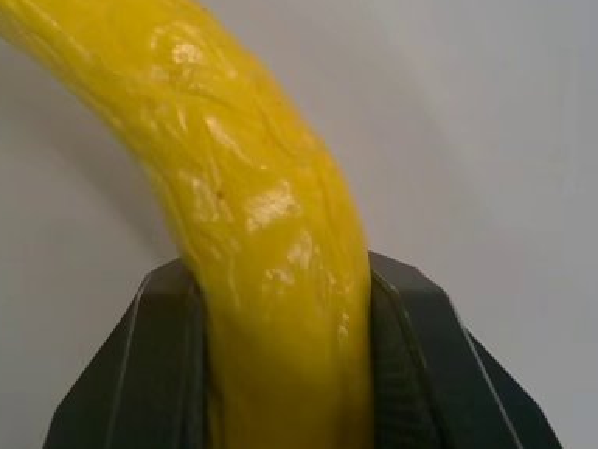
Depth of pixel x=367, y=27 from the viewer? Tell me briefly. The camera is separated from pixel x=367, y=27 by 10.9 cm.
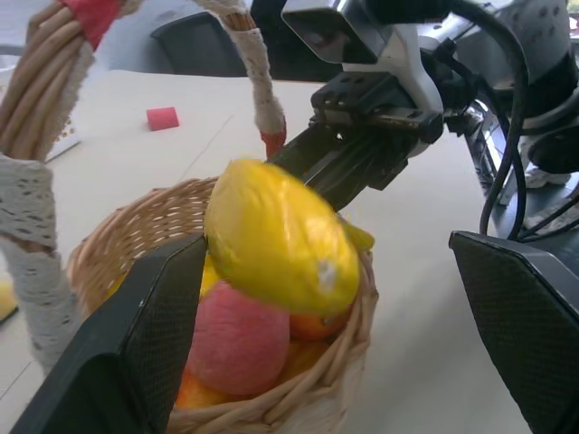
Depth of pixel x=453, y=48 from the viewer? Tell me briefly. The camera is separated from pixel x=453, y=48 by 20.2 cm.
